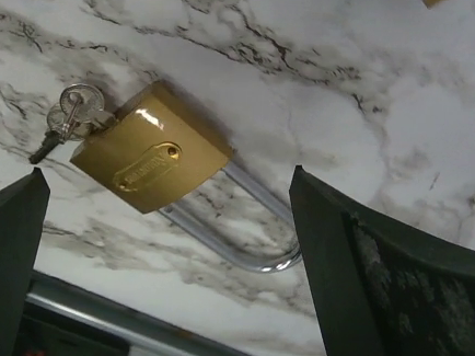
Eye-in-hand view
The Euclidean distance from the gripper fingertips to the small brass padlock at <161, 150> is 3 cm.
